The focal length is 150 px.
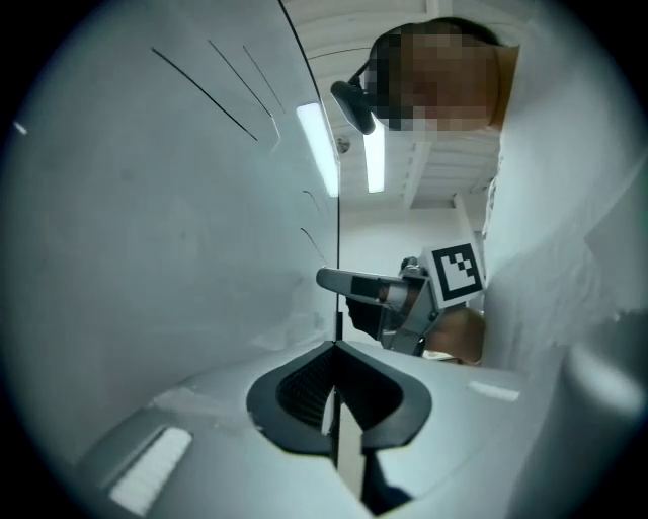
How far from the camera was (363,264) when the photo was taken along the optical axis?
7.766ft

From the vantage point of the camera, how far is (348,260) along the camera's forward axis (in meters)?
2.408

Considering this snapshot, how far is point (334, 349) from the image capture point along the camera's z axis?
0.094 m

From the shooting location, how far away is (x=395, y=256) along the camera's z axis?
91.96 inches

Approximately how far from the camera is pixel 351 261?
2.403 meters

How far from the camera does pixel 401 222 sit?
8.212 ft

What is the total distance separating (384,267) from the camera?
90.38 inches
